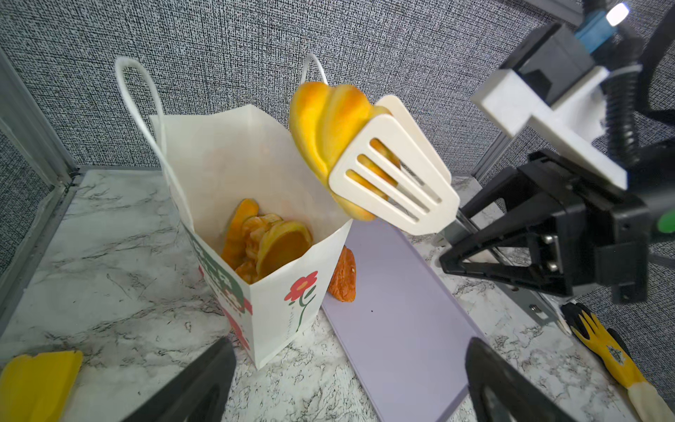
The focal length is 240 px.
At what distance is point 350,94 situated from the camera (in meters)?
0.138

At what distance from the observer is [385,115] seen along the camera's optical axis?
128mm

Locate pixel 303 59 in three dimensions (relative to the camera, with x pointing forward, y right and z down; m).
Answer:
(0.499, -0.093, -0.311)

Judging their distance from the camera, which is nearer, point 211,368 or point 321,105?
point 211,368

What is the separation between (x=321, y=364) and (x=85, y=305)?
1.177 feet

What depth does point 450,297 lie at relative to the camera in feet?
1.695

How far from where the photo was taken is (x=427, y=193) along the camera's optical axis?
0.518ft

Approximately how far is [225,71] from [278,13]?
0.484 ft

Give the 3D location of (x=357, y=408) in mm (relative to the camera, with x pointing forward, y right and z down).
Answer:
(356, 14, 272)

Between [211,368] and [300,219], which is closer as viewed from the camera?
[211,368]

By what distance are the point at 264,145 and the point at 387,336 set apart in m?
0.366

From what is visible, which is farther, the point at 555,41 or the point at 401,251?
the point at 401,251

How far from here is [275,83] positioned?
51.6 centimetres

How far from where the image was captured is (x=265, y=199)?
1.261 ft

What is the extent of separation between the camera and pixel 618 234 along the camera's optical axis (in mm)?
123

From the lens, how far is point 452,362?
435 mm

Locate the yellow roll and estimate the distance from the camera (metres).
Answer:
(326, 127), 0.138 metres

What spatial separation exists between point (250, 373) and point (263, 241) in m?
0.196
